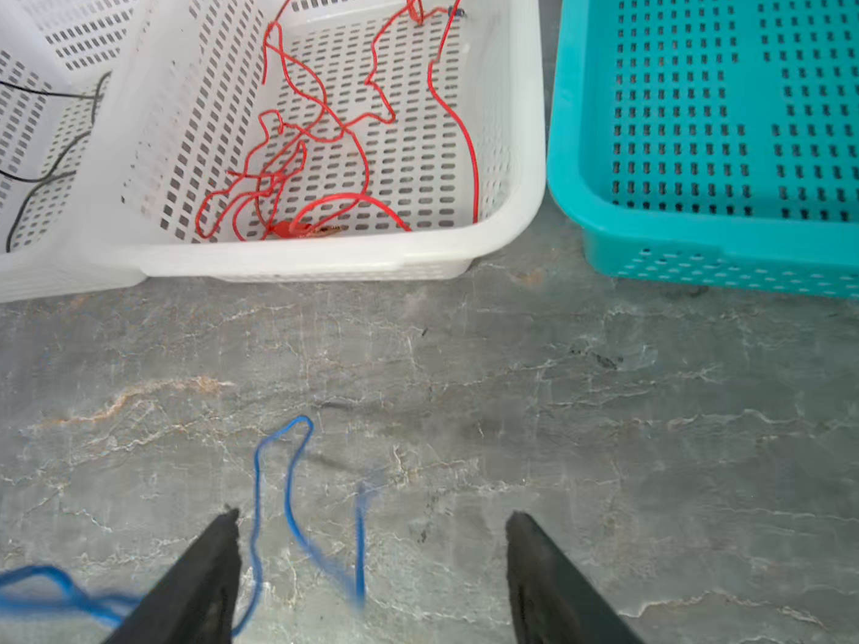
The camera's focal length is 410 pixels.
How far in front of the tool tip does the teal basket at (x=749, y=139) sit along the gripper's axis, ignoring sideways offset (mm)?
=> 216
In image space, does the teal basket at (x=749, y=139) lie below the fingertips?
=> no
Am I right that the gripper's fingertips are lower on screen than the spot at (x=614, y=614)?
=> no
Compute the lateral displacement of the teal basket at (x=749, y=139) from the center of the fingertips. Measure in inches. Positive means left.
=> -9.7
